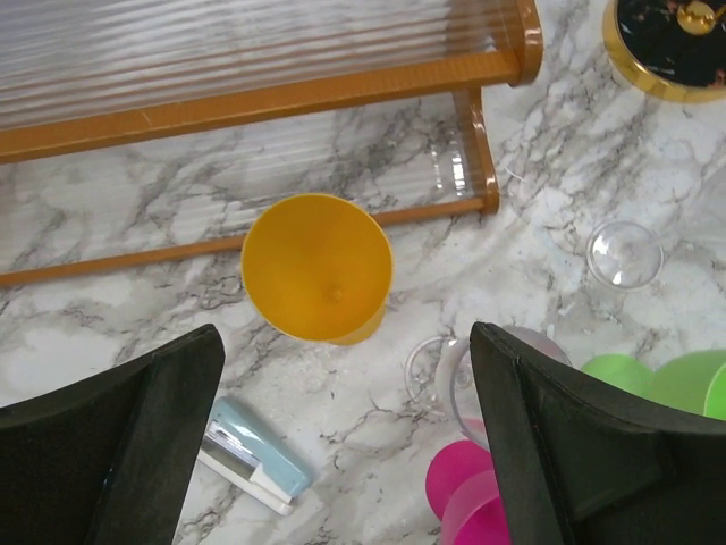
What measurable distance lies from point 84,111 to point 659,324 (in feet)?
1.94

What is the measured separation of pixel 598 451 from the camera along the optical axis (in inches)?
2.74

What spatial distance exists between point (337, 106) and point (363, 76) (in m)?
0.02

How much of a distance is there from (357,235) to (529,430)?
0.628 ft

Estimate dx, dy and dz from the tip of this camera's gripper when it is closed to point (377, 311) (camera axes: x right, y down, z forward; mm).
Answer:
(13, -1, 89)

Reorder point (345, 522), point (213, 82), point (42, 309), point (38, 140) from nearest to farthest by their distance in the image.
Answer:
1. point (38, 140)
2. point (345, 522)
3. point (42, 309)
4. point (213, 82)

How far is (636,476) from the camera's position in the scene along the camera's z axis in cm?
6.0

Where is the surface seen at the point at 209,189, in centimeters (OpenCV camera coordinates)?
(-15.3, -8.6, 42.9)

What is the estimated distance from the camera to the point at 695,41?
0.42 metres

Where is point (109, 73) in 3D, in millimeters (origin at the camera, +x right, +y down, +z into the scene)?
(-268, -213, 458)

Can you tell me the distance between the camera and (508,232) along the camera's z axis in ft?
1.34

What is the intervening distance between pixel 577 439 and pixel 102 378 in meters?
0.10

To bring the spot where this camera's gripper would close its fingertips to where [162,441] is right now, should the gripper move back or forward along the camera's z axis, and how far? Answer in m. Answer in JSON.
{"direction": "back", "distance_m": 0.045}

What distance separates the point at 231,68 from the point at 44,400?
447 mm

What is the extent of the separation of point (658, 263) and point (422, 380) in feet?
0.78

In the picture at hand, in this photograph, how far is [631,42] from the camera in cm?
41.8

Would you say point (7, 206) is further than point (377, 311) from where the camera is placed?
Yes

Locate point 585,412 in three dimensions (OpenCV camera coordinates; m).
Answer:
(0.037, 0.023, 0.076)

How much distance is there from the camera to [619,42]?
423mm

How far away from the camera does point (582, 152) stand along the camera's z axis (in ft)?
1.38

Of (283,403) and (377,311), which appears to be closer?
(377,311)

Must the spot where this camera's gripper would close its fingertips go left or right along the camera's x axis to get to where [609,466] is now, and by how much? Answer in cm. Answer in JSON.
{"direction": "right", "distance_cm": 4.4}

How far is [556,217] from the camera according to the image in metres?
0.41

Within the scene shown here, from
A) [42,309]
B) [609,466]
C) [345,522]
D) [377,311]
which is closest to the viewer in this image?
[609,466]

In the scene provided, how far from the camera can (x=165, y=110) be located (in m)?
0.27

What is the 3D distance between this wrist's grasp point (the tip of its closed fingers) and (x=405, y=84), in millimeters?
181

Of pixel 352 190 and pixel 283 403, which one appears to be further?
pixel 352 190
